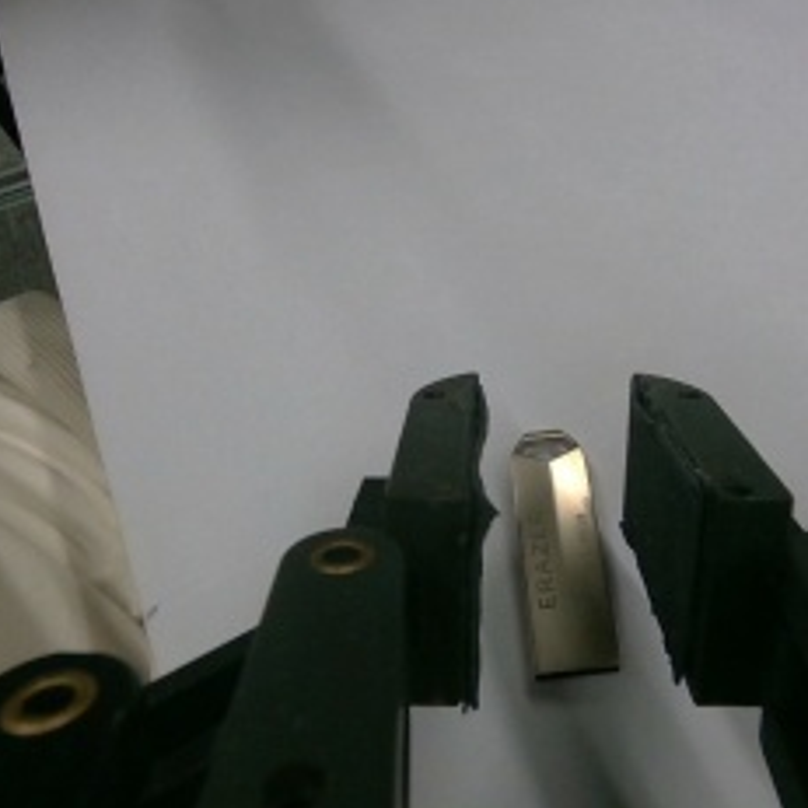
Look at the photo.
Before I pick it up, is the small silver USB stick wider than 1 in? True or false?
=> false
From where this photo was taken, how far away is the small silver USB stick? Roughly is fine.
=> 4 in
